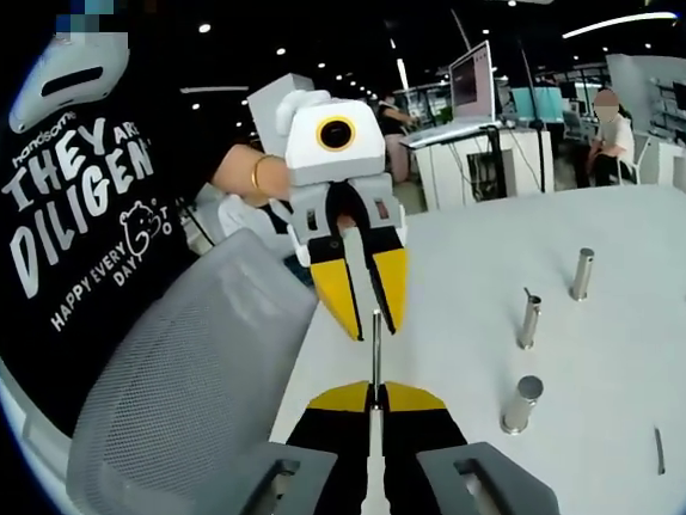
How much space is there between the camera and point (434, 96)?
4.126m

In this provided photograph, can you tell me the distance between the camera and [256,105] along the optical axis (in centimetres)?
361.1

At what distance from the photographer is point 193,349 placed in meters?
0.234

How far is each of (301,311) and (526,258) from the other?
353 millimetres

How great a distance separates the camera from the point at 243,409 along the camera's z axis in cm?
24.7

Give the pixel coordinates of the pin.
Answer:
(375,350)

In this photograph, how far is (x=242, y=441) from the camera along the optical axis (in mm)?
225

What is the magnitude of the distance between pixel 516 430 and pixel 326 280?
0.196m

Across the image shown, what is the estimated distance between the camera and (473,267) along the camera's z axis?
1.113 ft

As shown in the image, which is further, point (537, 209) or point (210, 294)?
point (537, 209)

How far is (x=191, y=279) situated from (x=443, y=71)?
566.7cm

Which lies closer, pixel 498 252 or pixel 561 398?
pixel 561 398

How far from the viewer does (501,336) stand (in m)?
0.221

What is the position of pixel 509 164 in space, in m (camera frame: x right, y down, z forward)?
(1.380, -0.813, 1.689)

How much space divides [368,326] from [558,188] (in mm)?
2834

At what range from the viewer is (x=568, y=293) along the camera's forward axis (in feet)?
0.721

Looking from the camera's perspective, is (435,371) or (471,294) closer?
(435,371)

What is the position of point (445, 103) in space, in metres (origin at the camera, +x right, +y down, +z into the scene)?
(1.989, -3.178, 4.141)
